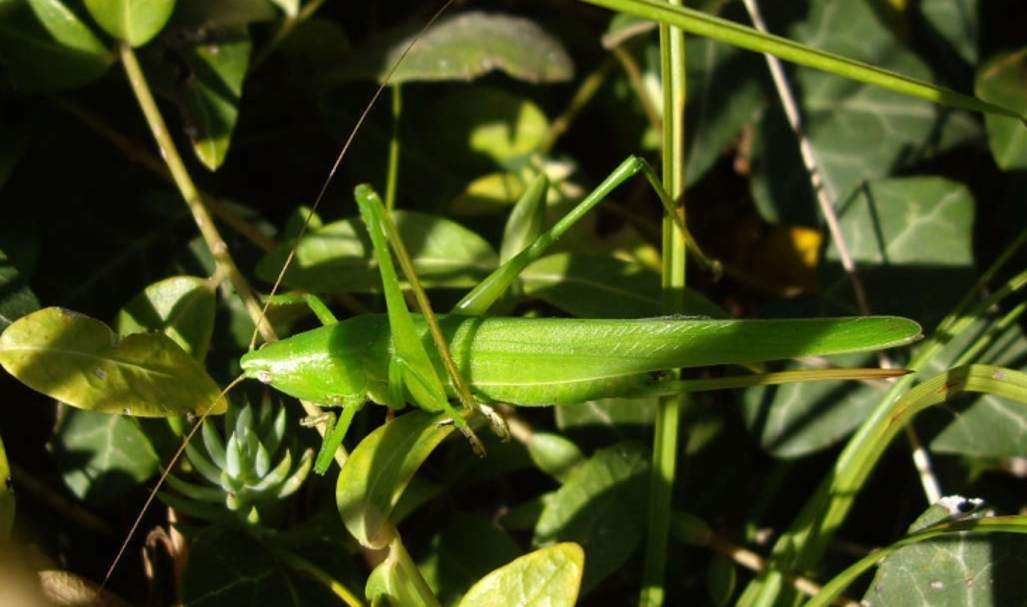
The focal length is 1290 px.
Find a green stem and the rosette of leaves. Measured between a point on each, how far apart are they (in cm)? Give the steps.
Green stem: at (189, 191), depth ≈ 10.2 cm
Rosette of leaves: at (241, 469), depth ≈ 9.2 cm
Gap across the image ≈ 2.2 cm
Depth gap = 10.2 - 9.2 = 1.0 cm
Total distance = √(gap across the image² + depth gap²) = √(2.2² + 1.0²) = 2.4 cm
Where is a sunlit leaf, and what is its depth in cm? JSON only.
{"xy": [384, 473], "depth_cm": 9.1}
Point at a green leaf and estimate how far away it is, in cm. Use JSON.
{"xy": [359, 264], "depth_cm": 10.4}
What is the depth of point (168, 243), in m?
0.111
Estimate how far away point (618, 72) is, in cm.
13.1
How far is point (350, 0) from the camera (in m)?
0.129
